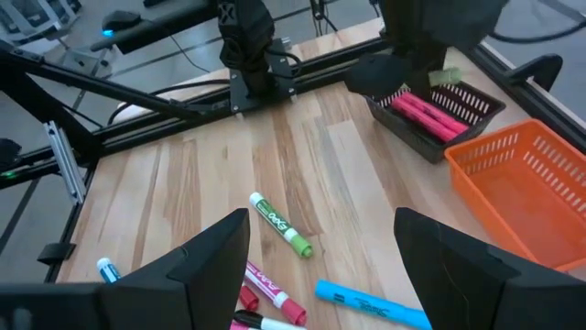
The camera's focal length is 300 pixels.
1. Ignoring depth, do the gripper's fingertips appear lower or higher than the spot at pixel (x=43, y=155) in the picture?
Lower
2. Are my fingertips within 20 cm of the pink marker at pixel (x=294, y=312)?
No
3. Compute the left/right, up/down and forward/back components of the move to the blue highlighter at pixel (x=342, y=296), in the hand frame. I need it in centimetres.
Right: 4.0 cm, down: 18.1 cm and forward: 14.7 cm
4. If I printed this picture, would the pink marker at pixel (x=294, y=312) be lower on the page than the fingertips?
Yes
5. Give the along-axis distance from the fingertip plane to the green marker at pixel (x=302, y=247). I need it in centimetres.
Approx. 20.3 cm
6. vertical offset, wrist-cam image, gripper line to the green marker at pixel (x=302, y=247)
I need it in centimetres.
Down: 15.9 cm
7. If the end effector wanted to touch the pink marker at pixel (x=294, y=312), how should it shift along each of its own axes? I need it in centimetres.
Left: 1.0 cm, down: 19.9 cm and forward: 14.4 cm
